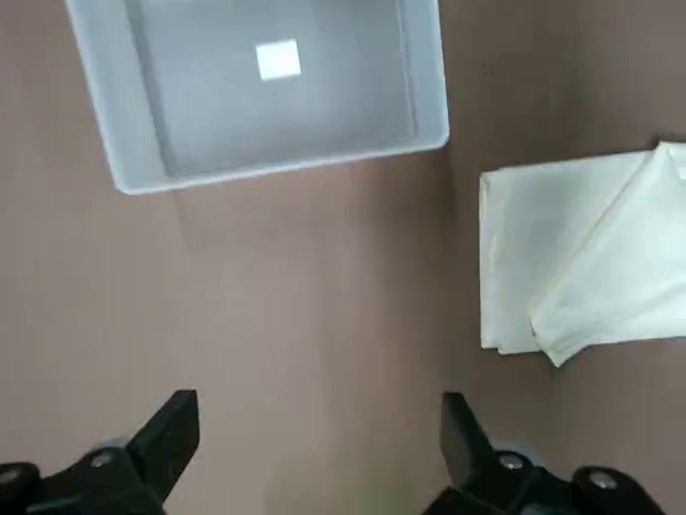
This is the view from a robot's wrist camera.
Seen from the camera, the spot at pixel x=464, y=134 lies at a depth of 49.1 centimetres.
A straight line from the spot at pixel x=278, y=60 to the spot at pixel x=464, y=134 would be 23.2 centimetres long.
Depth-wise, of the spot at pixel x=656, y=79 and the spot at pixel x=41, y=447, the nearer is the spot at pixel x=656, y=79.
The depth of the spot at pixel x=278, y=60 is 46.9 centimetres.
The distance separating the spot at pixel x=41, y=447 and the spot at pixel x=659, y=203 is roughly 86.8 centimetres.
